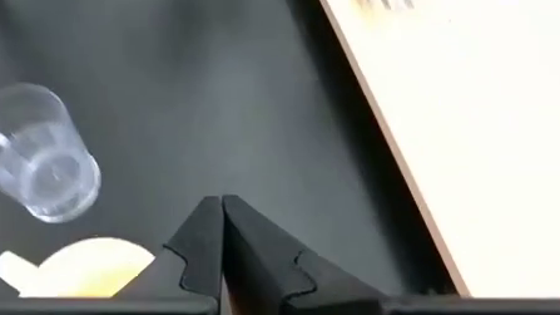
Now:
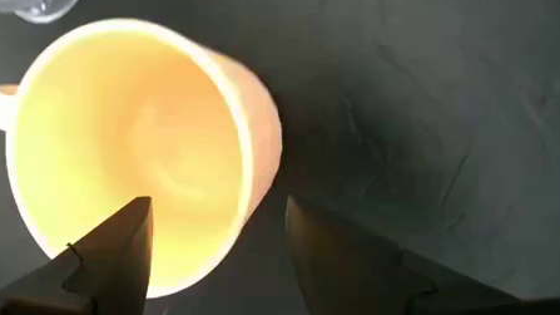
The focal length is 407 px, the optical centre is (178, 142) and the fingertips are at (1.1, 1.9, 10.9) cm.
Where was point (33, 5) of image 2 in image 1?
[42, 207]
